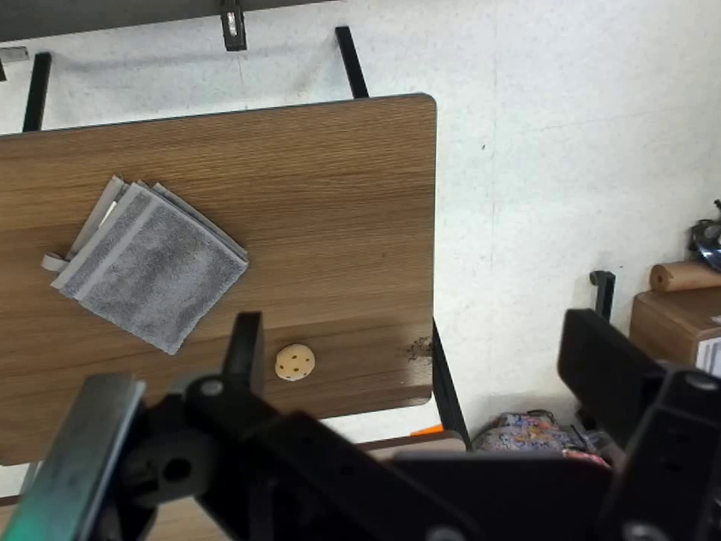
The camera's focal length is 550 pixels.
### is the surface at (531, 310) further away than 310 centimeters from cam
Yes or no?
no

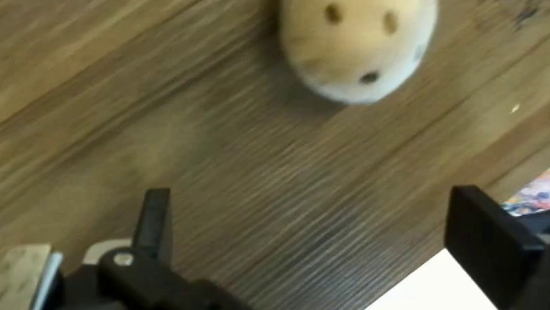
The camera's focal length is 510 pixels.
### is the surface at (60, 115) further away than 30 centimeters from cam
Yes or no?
no

